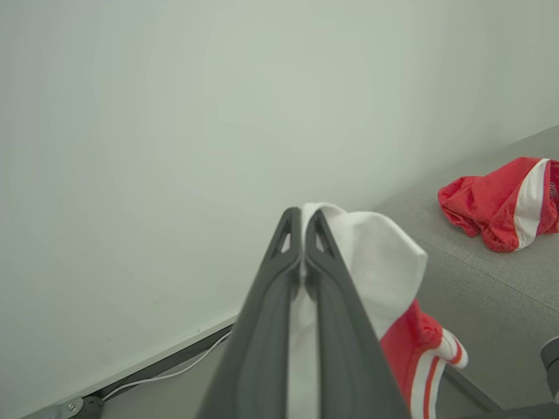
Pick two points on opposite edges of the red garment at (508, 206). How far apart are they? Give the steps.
True size ≈ 12.3 cm
Edges: (496, 170), (522, 248)
Apparent size = √((522 − 496)² + (248 − 170)²) = 82 px
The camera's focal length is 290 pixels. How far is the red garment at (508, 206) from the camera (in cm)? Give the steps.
Distance = focal length × true size ÷ apparent size = 290 × 12.3 ÷ 82 = 43.5 cm
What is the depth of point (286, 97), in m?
0.578
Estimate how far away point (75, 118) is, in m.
0.411
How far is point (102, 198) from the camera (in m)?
0.466
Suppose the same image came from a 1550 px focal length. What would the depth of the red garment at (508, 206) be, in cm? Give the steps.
Distance = focal length × true size ÷ apparent size = 1550 × 12.3 ÷ 82 = 232.5 cm
